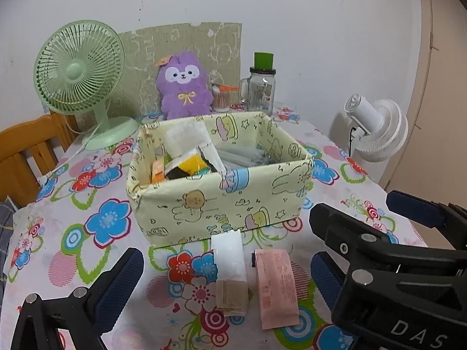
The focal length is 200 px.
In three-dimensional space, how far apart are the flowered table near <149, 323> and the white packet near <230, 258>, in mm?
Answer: Close to 112 mm.
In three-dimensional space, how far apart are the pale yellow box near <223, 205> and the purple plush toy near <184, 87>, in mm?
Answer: Close to 388 mm.
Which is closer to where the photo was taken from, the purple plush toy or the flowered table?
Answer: The flowered table, I think.
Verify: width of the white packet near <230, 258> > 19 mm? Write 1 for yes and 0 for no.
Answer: 1
